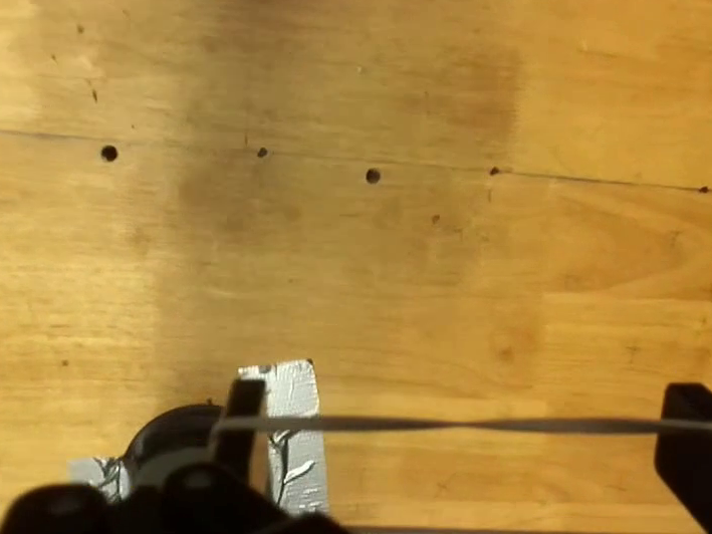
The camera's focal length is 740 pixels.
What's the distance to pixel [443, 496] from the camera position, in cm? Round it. Approx. 51 cm.
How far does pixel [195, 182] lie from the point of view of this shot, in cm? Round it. Approx. 45 cm.
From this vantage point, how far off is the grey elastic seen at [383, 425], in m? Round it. Approx. 0.49 m.
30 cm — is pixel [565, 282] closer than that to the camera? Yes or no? No.
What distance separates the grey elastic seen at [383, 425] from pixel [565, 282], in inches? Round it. Approx. 6 in.
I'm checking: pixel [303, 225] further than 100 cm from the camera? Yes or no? No.
